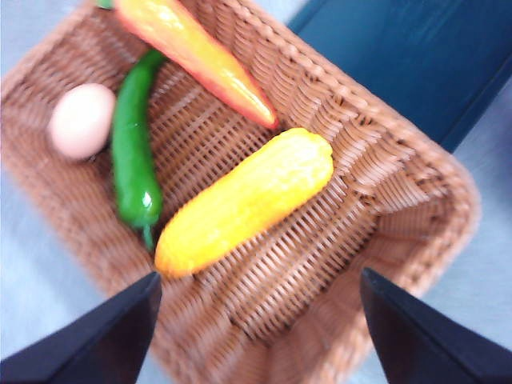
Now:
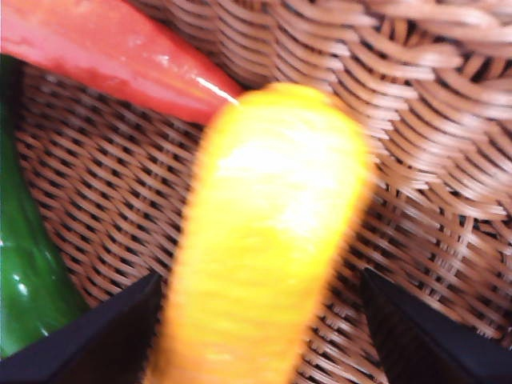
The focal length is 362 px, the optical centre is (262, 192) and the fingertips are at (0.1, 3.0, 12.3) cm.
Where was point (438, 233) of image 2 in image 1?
[343, 197]
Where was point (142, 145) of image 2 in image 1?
[214, 122]
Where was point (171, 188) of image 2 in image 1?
[222, 146]
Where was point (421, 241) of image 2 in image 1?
[336, 200]
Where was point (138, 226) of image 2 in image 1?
[199, 160]
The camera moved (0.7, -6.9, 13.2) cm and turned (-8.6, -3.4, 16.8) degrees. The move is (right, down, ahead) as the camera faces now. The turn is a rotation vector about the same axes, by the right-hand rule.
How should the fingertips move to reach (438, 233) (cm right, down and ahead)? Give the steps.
In image 1: (343, 197)
Lens distortion: small
Without the rotation = (343, 197) rotated by (8.6, 3.4, -16.8) degrees = (357, 115)
Shift in y = 115 - 233 = -118 px
Pixels from centre = 115 - 192 = -77 px
Depth = (focal length · move down - pixels from centre · move ahead) / shift = (362 · (-6.9) - (-77) · 13.2) / (-118) = (-2497.8 - (-1016.4)) / (-118) = -1481.4 / (-118) = 12.6 cm
Right of the camera = (x - centre x) · depth / focal length = (438 - 262) · 12.6 / 362 = 6.1 cm
Down from the camera = (y - centre y) · depth / focal length = (233 - 192) · 12.6 / 362 = 1.4 cm
From the fingertips = (right, down, depth) - fingertips = (6.1, 1.4, 12.6) - (0.1, 3.0, 12.3) = (6.0, -1.6, 0.3) cm
Would closing now pinch that exact spot? no
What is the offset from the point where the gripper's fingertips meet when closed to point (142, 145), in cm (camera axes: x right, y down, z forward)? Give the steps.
In image 1: (214, 122)
Lens distortion: small
Without the rotation = (214, 122) rotated by (8.6, 3.4, -16.8) degrees = (207, 80)
Shift in x = 207 - 142 = 65 px
Pixels from centre = 207 - 262 = -55 px
Depth = (focal length · move right - pixels from centre · move ahead) / shift = (362 · 0.7 - (-55) · 13.2) / 65 = (253.4 - (-726)) / 65 = 979.4 / 65 = 15.1 cm
Right of the camera = (x - centre x) · depth / focal length = (142 - 262) · 15.1 / 362 = -5.0 cm
Down from the camera = (y - centre y) · depth / focal length = (145 - 192) · 15.1 / 362 = -2.0 cm
From the fingertips = (right, down, depth) - fingertips = (-5.0, -2.0, 15.1) - (0.1, 3.0, 12.3) = (-5.1, -5.0, 2.8) cm
Would closing now pinch that exact spot? no
